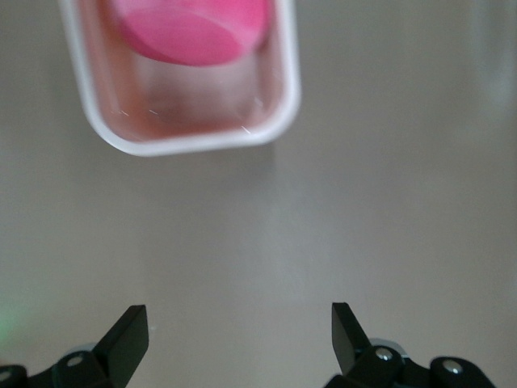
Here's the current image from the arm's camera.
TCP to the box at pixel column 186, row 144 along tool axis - 198mm
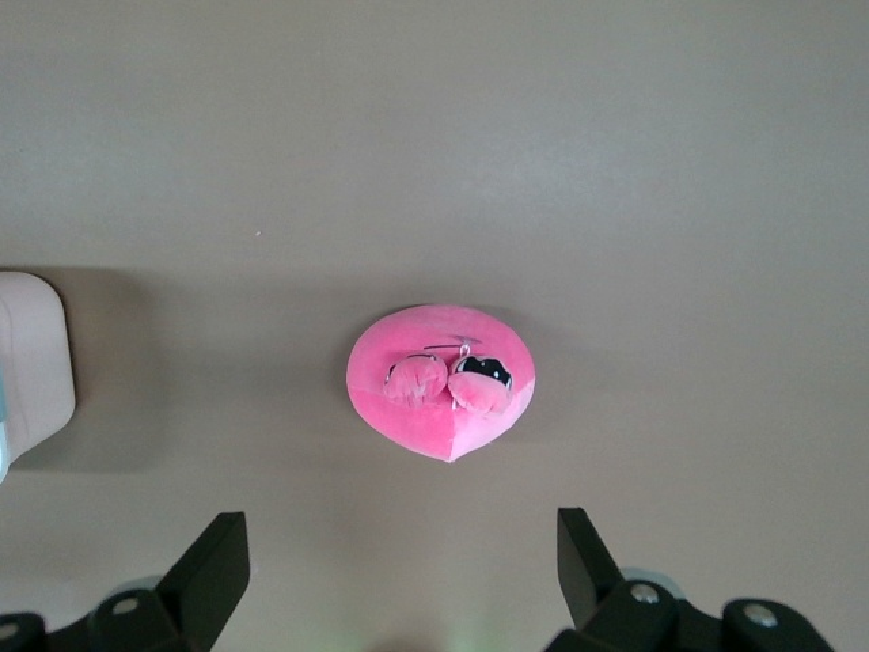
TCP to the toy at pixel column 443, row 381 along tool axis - 277mm
